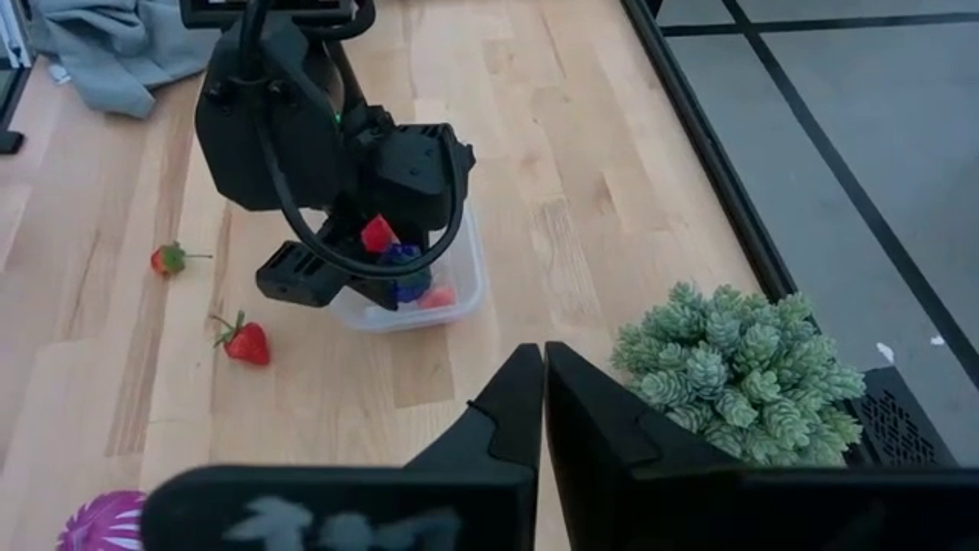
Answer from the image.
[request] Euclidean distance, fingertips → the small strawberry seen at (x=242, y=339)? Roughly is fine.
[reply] It measures 0.34 metres.
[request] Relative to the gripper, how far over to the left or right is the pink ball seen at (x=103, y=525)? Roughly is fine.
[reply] 0.25 metres left.
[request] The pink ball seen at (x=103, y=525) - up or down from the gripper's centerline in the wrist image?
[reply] Down, in the camera frame.
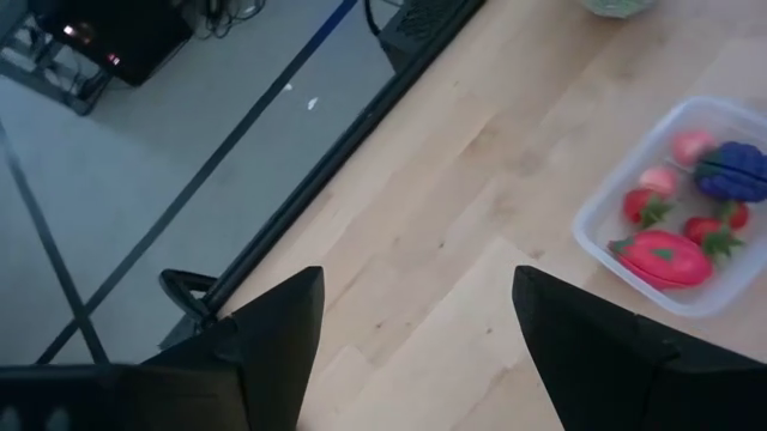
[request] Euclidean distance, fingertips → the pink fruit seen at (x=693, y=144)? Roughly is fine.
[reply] It measures 0.36 metres.
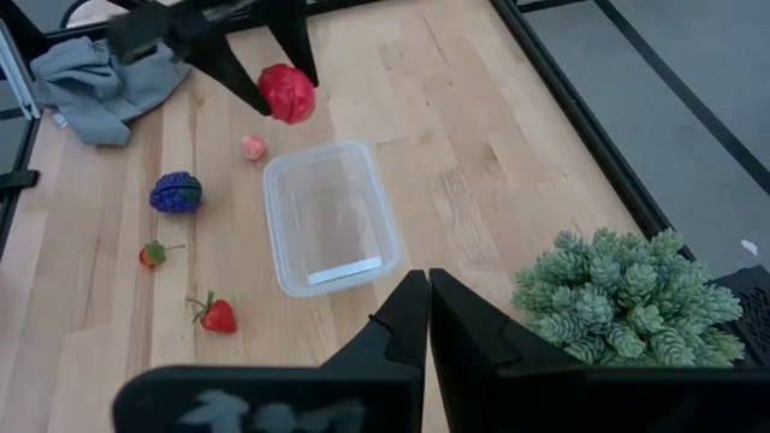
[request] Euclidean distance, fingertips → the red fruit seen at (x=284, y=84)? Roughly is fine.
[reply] It measures 0.25 metres.
